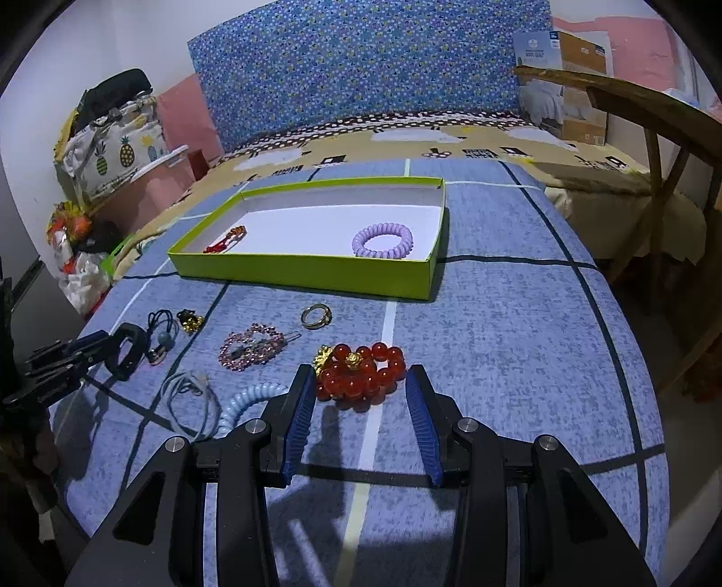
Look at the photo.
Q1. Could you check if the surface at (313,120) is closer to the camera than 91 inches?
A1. Yep

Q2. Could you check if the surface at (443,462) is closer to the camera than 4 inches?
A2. Yep

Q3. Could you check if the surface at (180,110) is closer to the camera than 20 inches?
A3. Nope

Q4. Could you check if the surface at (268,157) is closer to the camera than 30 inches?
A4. Nope

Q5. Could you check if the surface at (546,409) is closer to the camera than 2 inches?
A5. Nope

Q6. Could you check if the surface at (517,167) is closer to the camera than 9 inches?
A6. Nope

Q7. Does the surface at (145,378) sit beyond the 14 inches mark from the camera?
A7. Nope

